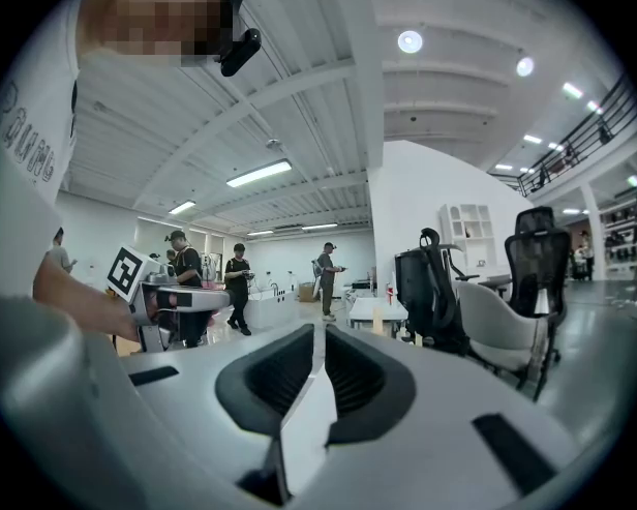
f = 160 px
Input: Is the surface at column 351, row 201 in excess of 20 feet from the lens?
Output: no
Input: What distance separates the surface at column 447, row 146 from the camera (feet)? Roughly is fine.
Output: 14
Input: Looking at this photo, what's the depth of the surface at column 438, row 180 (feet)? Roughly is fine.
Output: 8
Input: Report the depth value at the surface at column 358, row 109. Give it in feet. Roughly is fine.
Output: 4
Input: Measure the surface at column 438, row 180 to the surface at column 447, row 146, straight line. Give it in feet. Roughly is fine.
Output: 14
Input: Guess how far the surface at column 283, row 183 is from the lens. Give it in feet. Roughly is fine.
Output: 10
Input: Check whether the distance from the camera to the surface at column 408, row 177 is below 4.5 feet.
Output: no
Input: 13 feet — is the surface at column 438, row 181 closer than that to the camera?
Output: yes
